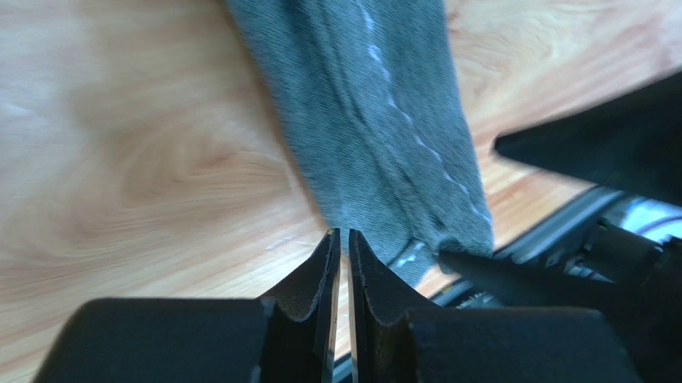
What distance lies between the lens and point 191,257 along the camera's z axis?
6.06 inches

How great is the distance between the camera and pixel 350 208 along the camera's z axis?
0.176 metres

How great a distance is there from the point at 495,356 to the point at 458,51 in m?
0.198

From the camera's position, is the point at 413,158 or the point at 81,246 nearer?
the point at 81,246

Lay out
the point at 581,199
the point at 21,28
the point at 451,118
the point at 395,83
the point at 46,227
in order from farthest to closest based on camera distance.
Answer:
the point at 581,199
the point at 451,118
the point at 395,83
the point at 46,227
the point at 21,28

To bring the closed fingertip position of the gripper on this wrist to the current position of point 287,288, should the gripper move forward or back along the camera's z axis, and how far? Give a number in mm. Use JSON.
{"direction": "back", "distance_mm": 64}

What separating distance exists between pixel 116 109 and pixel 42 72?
2.0 centimetres

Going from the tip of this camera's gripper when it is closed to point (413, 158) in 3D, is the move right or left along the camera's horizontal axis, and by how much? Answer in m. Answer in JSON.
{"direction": "right", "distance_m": 0.034}

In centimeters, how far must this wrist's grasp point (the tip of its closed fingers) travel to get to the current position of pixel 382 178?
4.2

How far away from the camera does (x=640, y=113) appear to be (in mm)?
109

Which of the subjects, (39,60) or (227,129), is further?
(227,129)

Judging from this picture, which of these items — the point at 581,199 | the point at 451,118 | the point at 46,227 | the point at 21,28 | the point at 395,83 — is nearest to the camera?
the point at 21,28

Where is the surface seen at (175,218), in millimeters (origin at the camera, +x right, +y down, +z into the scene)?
(-71, 10, 143)

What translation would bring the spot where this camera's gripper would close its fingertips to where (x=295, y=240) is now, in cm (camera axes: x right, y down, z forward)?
(-2.6, 0.5, 3.4)

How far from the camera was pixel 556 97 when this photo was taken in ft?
0.911

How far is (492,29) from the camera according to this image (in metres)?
0.205

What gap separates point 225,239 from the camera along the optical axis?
0.525 ft

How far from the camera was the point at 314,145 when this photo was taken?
157 mm

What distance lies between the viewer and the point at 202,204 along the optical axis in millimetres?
147

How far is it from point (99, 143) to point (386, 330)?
0.123 m

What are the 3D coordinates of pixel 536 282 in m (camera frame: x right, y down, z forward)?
(0.057, 0.026, 0.102)

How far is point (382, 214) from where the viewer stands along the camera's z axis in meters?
0.184

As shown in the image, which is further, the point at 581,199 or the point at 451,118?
the point at 581,199

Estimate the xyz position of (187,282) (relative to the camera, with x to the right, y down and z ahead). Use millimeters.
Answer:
(-73, 40, 157)

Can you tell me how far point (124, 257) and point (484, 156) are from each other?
22.7 centimetres

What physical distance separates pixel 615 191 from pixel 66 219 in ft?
0.696

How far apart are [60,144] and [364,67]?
0.115 meters
